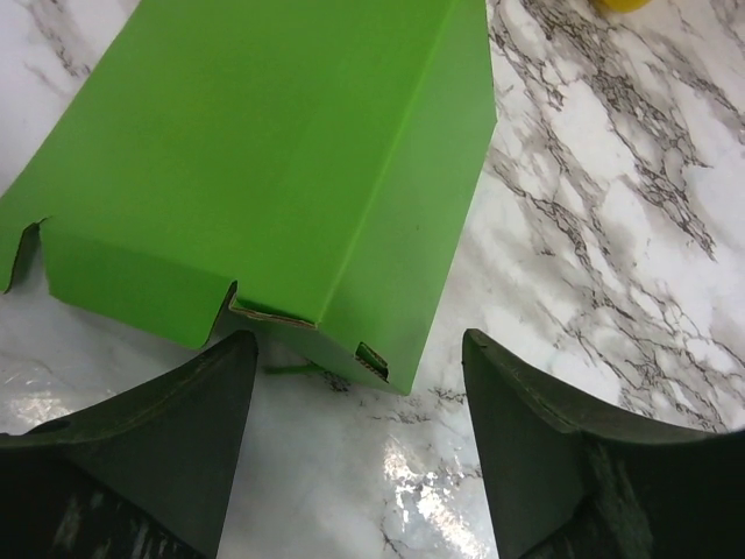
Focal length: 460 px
Operator: Could you tell me how far to the left or right the green paper box near [275, 156] is from the fingers (cm)?
Robot: left by 2.0
Operator: how far in front of the tool tip is the green paper box near [275, 156], along the approach
In cm, please. Number only.
Robot: 2.2
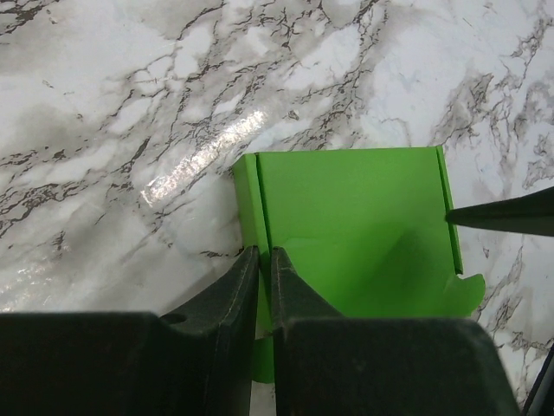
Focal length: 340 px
Operator: Could you tell me how far to the left or right the green paper box near [355, 216] is from the fingers (cm)?
Robot: right by 4.5
Operator: how far in front of the tool tip is the green paper box near [355, 216], along the approach
In cm, please. Number only.
Robot: 2.7
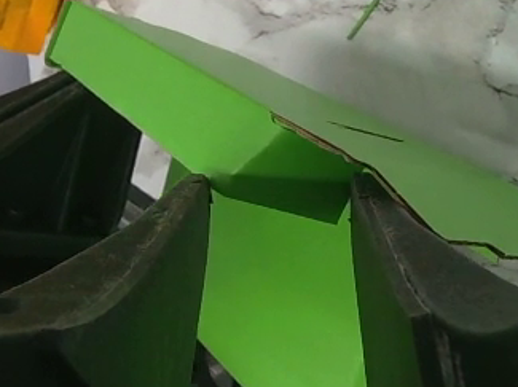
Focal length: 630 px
Operator: Could you tell me how far to the left or right the green scrap near [372, 7] is from the fingers (cm)?
Robot: right by 3.7
Operator: how far in front of the tool tip is the green scrap near [372, 7], along the approach
In cm, please. Number only.
Robot: 12.7
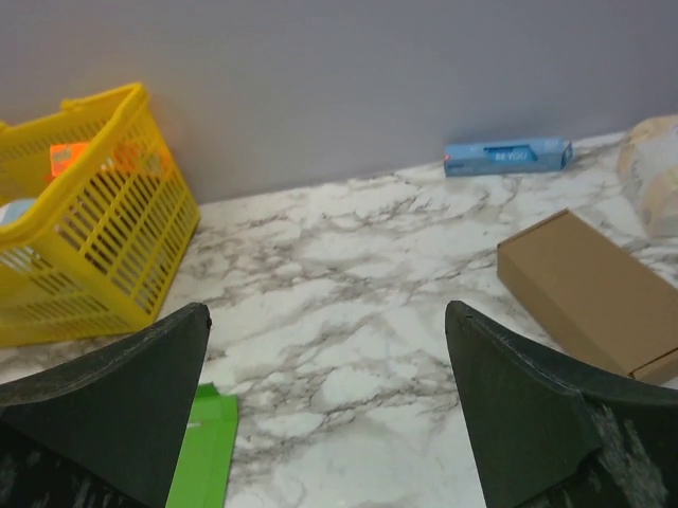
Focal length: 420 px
Operator: Could you tell me how far to the left or right the box near [604, 306] is from the fingers (cm)?
Robot: right by 24.3
Operator: how far in front of the tool tip is the box near [604, 306], along the approach
In cm, please. Number only.
Robot: 12.1
